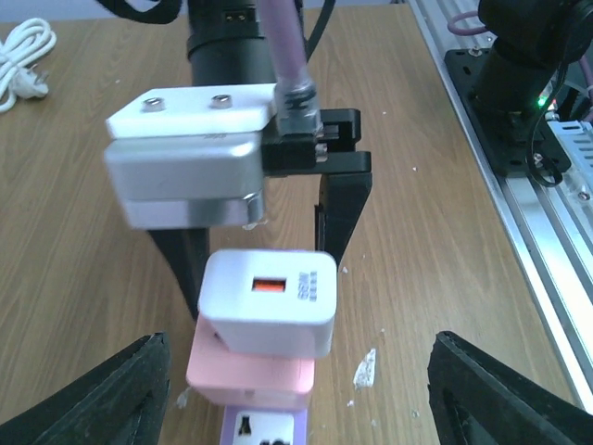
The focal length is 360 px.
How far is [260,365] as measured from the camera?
0.525 feet

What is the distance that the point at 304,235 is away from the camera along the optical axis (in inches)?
12.28

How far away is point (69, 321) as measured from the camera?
10.84 inches

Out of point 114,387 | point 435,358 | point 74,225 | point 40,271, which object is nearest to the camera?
point 114,387

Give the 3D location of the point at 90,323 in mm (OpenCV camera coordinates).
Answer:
(-156, 74, 274)

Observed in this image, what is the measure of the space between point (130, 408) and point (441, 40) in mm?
535

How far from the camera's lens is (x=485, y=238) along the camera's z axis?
0.305 meters

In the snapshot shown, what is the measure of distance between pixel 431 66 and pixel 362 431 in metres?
0.408

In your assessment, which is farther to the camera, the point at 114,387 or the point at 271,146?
the point at 271,146

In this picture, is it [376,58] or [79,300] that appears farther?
[376,58]

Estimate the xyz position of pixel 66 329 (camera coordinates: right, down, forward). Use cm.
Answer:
(-17.3, 7.8, 27.2)

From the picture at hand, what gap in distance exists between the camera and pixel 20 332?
0.892 feet

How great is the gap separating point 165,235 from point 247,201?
76 millimetres

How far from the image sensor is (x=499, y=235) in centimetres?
30.6

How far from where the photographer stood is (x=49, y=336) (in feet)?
0.884

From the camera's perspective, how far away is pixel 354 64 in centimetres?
44.7

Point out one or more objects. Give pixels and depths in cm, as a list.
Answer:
- purple power strip (258, 429): 19.6 cm
- pink socket block (251, 375): 15.8 cm
- white charger plug (270, 300): 12.9 cm

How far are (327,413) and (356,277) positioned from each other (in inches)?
3.98
